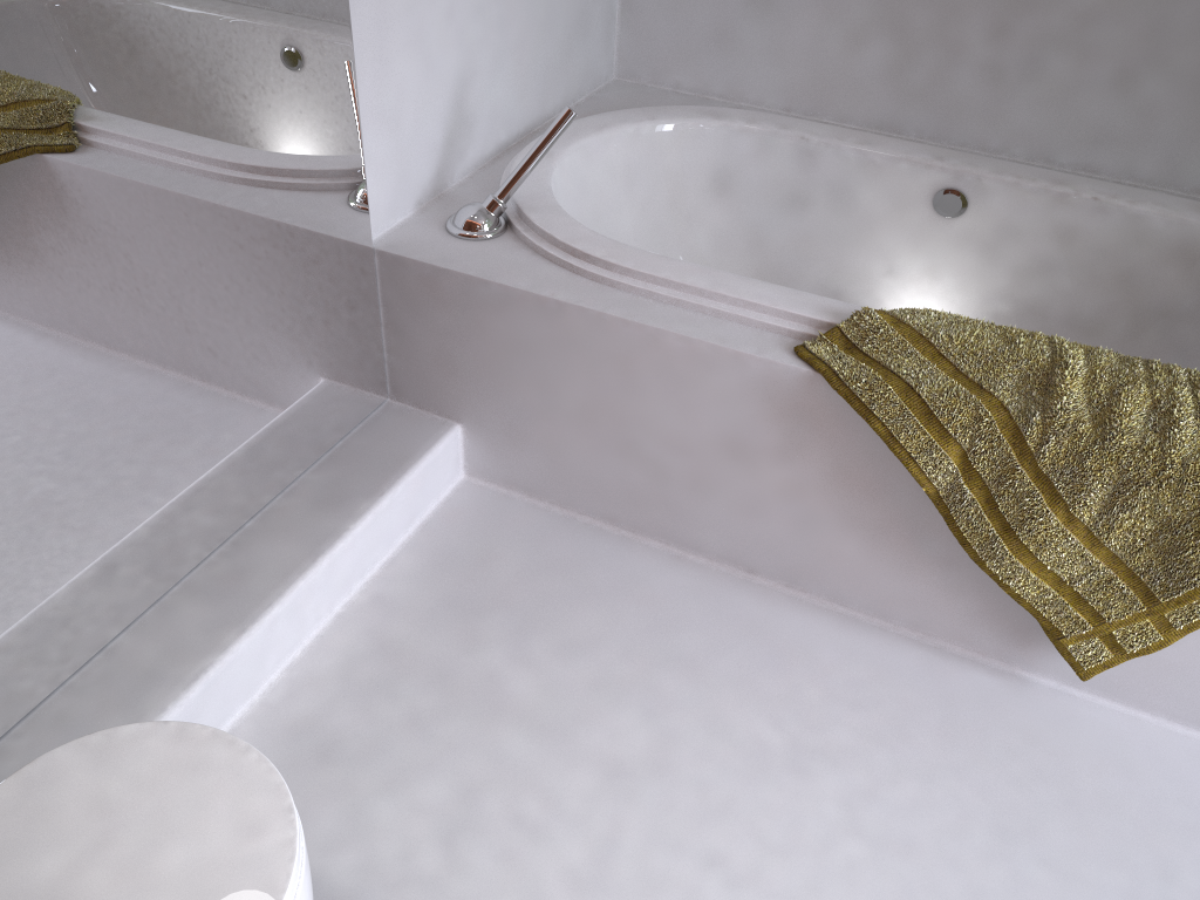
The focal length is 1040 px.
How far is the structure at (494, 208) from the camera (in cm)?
188.4
